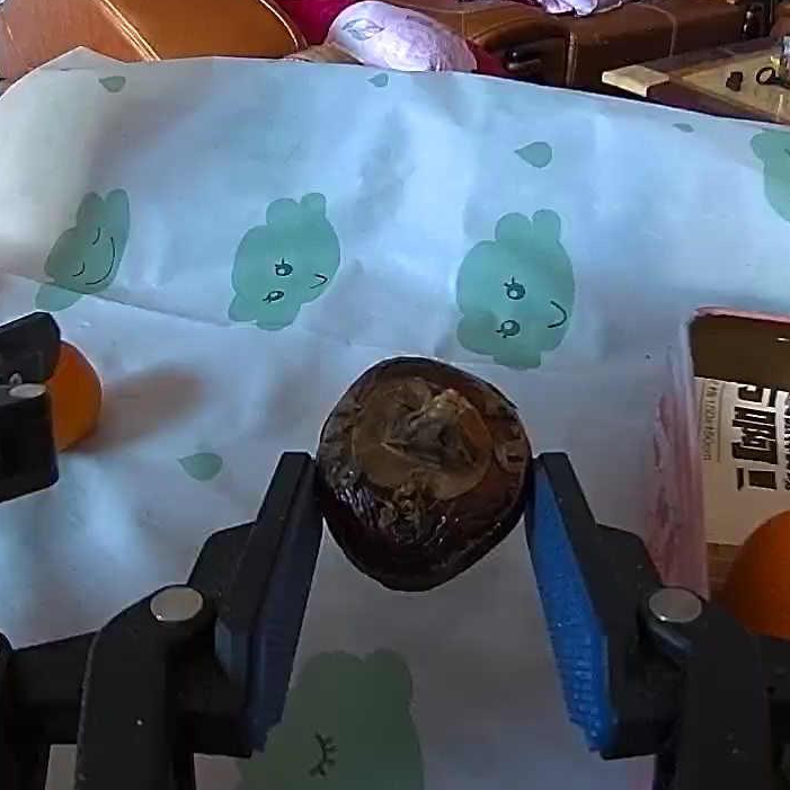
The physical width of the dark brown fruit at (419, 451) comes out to 3.8 cm.
